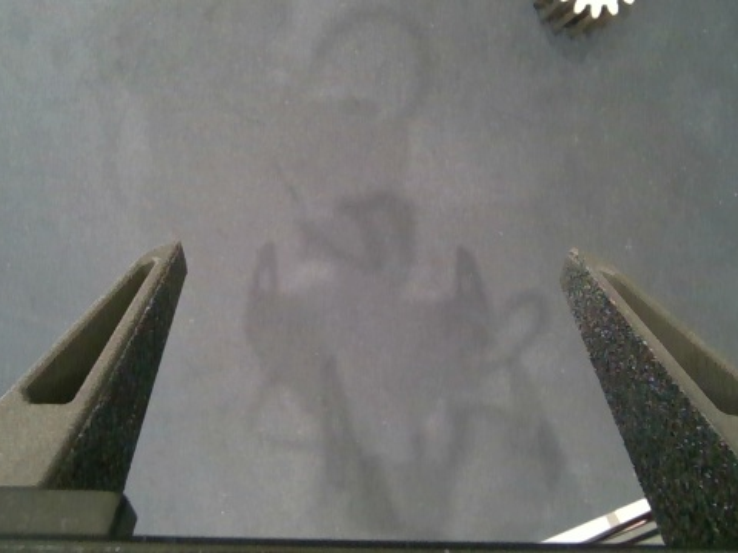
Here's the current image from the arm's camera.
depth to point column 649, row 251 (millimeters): 277
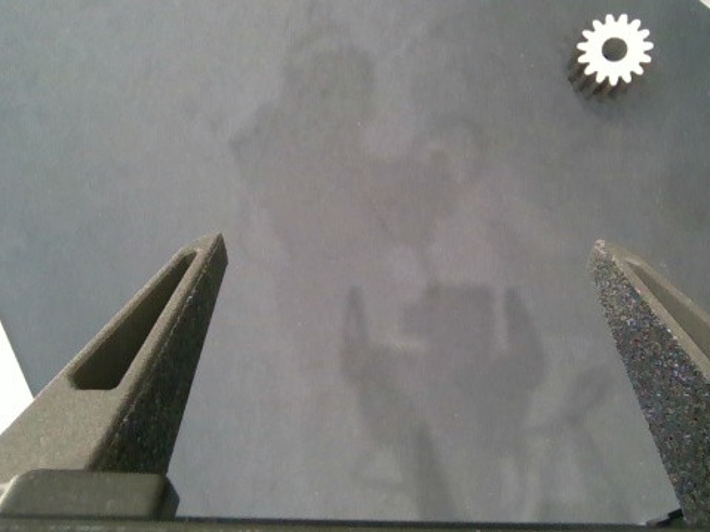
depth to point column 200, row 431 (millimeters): 347
